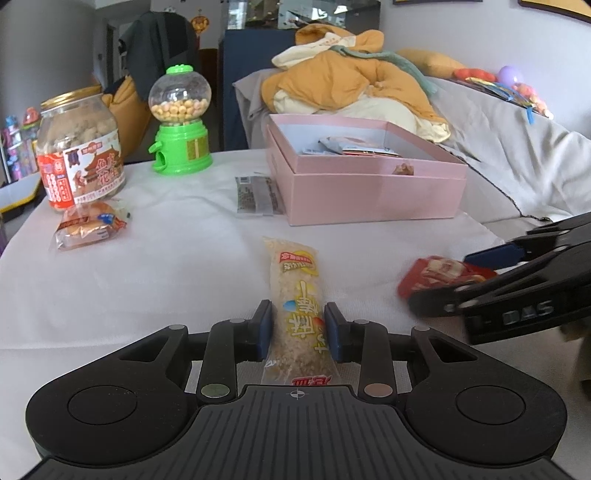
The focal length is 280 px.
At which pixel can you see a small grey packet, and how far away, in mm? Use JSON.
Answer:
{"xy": [255, 194], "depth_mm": 286}

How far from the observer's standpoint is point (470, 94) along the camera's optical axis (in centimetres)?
78.8

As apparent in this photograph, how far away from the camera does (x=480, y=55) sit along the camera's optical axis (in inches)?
32.68

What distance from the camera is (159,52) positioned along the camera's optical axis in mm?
934

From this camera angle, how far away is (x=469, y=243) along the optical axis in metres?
0.25

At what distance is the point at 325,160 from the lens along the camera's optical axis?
226 mm

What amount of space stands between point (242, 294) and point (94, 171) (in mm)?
238

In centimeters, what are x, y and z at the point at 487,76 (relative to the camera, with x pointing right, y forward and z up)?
(77.0, 76.2, 67.6)

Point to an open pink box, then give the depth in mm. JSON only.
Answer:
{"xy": [369, 192], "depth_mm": 249}

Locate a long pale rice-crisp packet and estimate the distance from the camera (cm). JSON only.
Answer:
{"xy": [296, 281], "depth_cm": 15.3}

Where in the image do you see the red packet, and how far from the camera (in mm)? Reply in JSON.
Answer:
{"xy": [440, 273], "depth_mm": 179}

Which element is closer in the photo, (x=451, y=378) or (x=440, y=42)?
(x=451, y=378)

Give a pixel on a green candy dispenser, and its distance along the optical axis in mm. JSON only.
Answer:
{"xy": [181, 122], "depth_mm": 317}

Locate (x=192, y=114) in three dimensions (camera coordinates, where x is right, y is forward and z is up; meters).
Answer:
(-0.136, 0.313, 0.169)

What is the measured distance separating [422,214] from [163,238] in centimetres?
26.0

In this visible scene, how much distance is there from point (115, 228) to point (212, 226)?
0.09m

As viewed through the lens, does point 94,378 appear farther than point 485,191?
No

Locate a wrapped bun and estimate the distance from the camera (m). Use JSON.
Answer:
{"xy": [91, 225], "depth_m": 0.198}

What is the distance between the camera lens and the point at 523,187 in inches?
25.80

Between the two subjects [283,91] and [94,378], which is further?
[283,91]

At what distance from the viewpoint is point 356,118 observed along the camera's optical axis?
0.40 meters

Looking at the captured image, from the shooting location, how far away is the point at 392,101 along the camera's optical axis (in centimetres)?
78.0

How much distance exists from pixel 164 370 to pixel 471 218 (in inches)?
13.86
